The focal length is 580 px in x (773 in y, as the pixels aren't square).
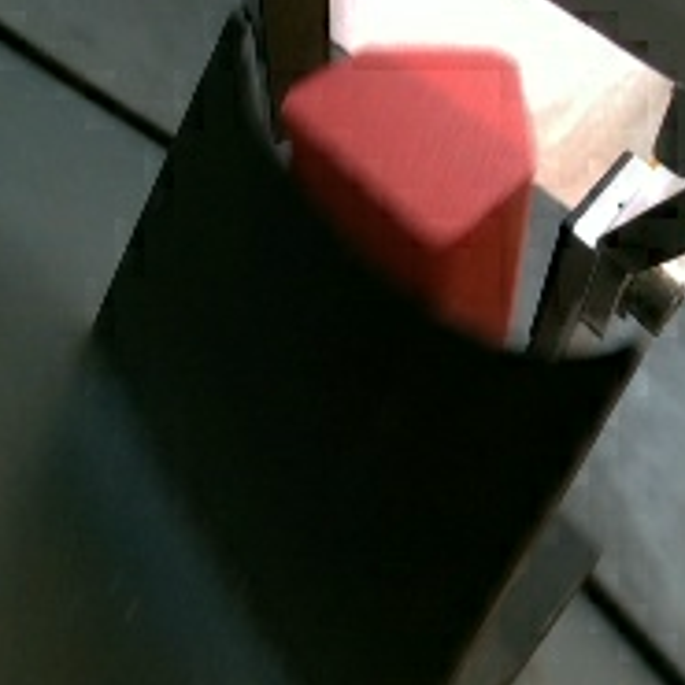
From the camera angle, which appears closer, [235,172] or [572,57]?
[235,172]

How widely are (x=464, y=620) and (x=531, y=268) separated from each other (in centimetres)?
35.1

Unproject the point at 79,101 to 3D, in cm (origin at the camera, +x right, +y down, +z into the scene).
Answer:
(-16.4, -11.3, 36.9)

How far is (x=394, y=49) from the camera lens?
14.1 centimetres

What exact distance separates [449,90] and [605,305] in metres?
0.05

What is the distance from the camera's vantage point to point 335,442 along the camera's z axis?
0.381 ft

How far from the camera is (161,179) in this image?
15.9 cm

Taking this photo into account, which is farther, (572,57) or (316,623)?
(572,57)

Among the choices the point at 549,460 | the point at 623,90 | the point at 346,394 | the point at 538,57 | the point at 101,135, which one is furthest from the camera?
the point at 538,57

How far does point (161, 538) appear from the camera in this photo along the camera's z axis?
11.8cm

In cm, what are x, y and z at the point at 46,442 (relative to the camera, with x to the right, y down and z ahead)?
(-5.9, 1.5, 11.7)

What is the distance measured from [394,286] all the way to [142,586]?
62 mm

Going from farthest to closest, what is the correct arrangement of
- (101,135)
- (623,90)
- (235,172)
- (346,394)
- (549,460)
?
1. (623,90)
2. (101,135)
3. (235,172)
4. (346,394)
5. (549,460)

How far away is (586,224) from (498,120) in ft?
0.09

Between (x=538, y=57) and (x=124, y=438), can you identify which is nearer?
(x=124, y=438)

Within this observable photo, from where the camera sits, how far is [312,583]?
11.5 cm

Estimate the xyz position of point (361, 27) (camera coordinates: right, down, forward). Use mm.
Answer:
(23, -289, 707)

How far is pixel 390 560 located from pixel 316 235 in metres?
0.05

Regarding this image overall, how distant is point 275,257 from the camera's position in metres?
0.13

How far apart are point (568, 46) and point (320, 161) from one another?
54.3cm

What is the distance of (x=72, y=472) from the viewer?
0.12 meters

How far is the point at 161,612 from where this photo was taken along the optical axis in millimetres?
104

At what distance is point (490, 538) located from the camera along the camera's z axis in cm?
9.7
